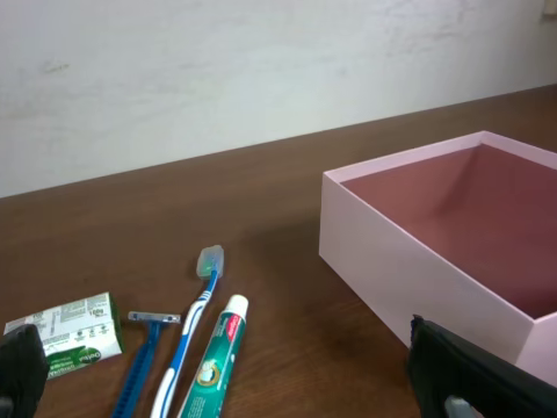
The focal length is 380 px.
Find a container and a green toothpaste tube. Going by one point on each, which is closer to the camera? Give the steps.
Container: pixel (458, 238), depth ~ 38.4 cm
Green toothpaste tube: pixel (203, 401), depth ~ 24.4 cm
Comparison: 24.4 < 38.4
Closer: green toothpaste tube
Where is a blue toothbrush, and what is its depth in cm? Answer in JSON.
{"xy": [211, 254], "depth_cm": 37.9}
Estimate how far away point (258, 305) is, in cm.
33.4
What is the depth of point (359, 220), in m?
0.302
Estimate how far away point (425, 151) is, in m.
0.368
